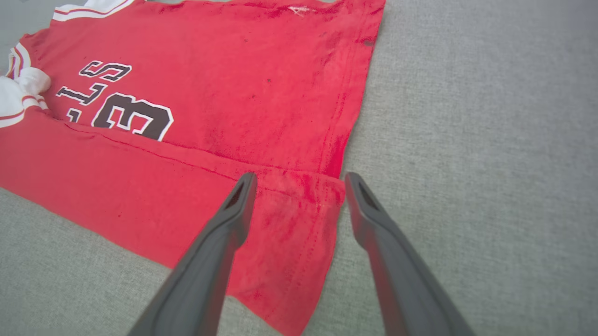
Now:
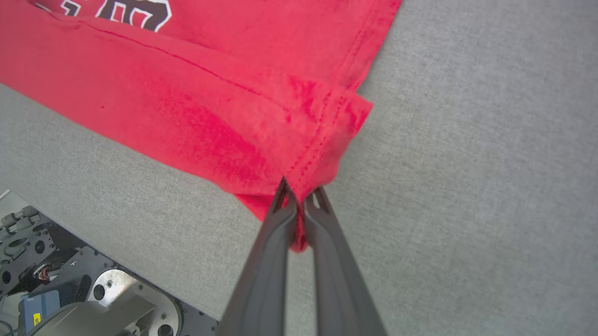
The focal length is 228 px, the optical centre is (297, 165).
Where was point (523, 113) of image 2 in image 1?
[541, 198]
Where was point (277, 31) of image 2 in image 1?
[252, 152]
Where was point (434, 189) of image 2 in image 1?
[468, 316]
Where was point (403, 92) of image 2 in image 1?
[398, 197]
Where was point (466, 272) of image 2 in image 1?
out of view
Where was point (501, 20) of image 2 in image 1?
[481, 104]
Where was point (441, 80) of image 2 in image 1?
[437, 178]
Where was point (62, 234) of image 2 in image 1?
out of view
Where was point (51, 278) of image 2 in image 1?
out of view
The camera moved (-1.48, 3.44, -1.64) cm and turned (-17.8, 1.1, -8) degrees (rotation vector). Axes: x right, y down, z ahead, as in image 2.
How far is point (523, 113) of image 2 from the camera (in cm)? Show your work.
Match in image 1: (541, 198)
Lens distortion: too large to triangulate
Depth by eye ~ 14.7 cm
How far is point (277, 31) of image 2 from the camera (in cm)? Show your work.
Match in image 1: (252, 152)
Lens distortion: small
With the camera's turn undone = (252, 152) rotated by (17.8, -1.1, 8) degrees = (252, 70)
Shift in y = 70 - 31 = 39 px
Pixels from centre = 70 - 165 = -95 px
Depth = (focal length * move down - pixels from centre * move ahead) / shift = (228 * 3.44 - (-95) * (-1.64)) / 39 = (784.32 - 155.8) / 39 = 628.52 / 39 = 16.1 cm
